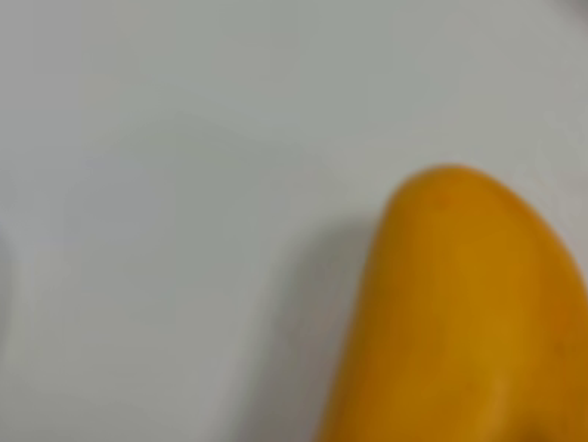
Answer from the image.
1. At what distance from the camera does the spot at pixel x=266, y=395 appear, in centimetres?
Looking through the camera, the spot at pixel x=266, y=395 is about 21 centimetres away.
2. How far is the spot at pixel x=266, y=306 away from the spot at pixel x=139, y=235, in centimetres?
Going straight from the spot at pixel x=266, y=306 to the spot at pixel x=139, y=235 covers 4 centimetres.
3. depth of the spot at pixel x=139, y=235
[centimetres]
In this image, the depth of the spot at pixel x=139, y=235 is roughly 23 centimetres.
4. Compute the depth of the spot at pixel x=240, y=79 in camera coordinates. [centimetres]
The spot at pixel x=240, y=79 lies at roughly 23 centimetres from the camera.
